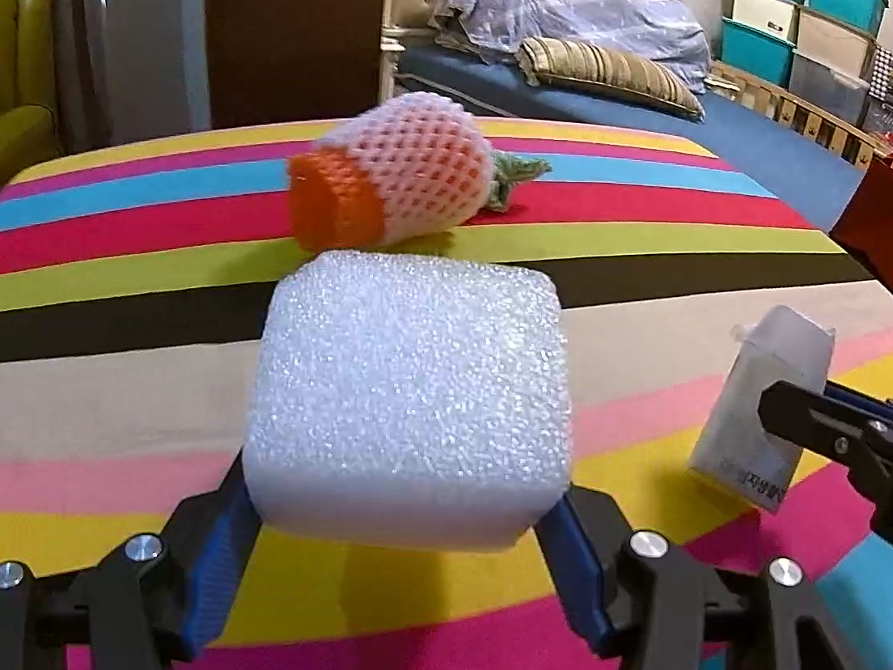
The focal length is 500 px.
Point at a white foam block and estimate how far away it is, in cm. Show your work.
Pixel: (412, 397)
Opposite edges: (250, 389), (570, 413)
Span in the image = √((570 − 250)² + (413 − 389)²) = 321 px
Actual span ≈ 6.6 cm
Depth = focal length × actual span ÷ span in the image = 500 × 6.6 ÷ 321 = 10.3 cm
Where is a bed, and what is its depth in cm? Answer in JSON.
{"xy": [756, 133], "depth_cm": 127.5}
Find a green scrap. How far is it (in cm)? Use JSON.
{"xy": [517, 173], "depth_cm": 30.9}
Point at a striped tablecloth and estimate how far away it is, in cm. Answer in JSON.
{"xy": [74, 522], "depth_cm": 13.4}
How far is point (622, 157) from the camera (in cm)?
43.6
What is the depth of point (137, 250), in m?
0.262
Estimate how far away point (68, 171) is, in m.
0.369
